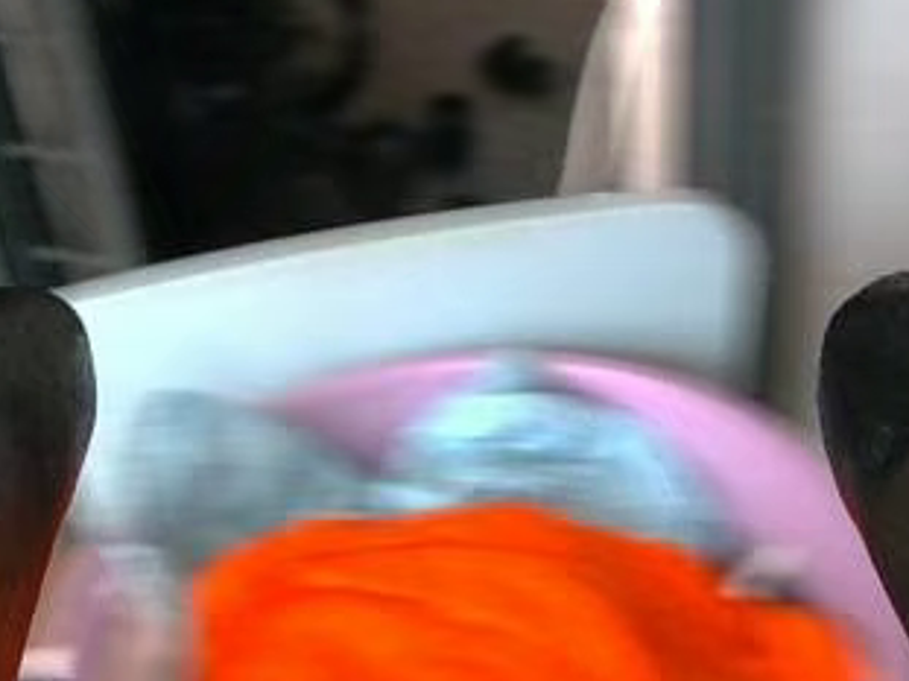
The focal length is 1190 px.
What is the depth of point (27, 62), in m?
1.165
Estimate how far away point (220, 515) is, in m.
0.535
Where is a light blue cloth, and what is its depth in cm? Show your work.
Pixel: (220, 474)
Opposite edges: (112, 497), (674, 454)
Size in pixels = sqrt((674 - 112)^2 + (497 - 454)^2) = 564 px
Actual size: about 25.0 cm
Distance from the camera = focal length * actual size / size in pixels = 1190 * 25.0 / 564 = 52.7 cm
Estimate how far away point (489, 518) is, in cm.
49.2
